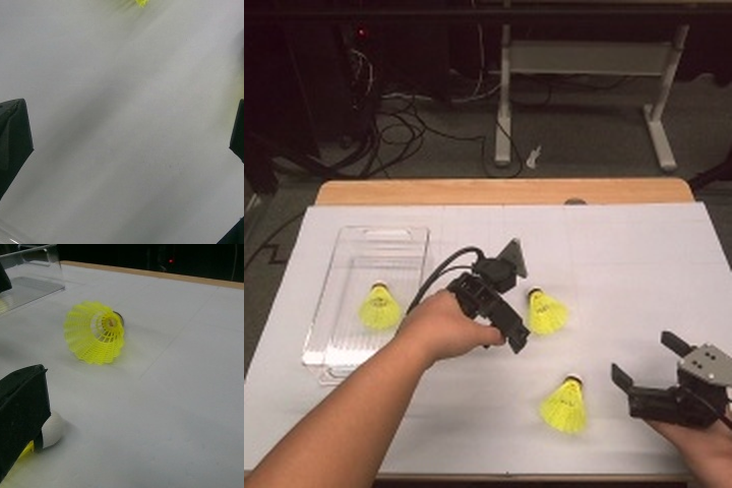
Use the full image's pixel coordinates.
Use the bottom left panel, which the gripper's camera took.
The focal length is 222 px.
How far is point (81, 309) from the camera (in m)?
0.221
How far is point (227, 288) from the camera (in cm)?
38.4
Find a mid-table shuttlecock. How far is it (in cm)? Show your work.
Location: (96, 333)
Edge pixels: (93, 301), (93, 363)
Span in pixels = 363 − 301 = 62 px
Real span ≈ 6.2 cm
Distance from the camera = focal length × real span / span in pixels = 222 × 6.2 / 62 = 22.2 cm
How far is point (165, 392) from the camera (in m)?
0.195
